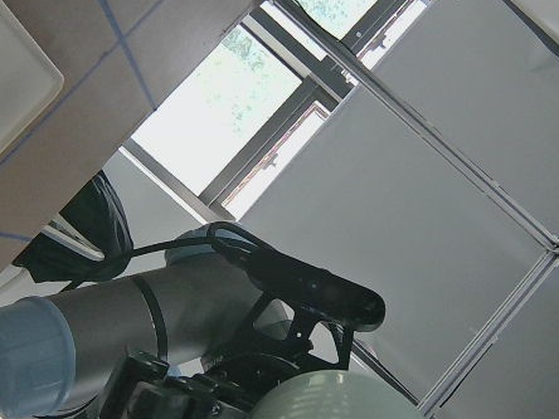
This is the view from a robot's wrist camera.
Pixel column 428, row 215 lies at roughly 236.2 cm from the camera.
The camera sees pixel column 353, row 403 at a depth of 17.1 cm.
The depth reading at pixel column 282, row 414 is 18.0 cm.
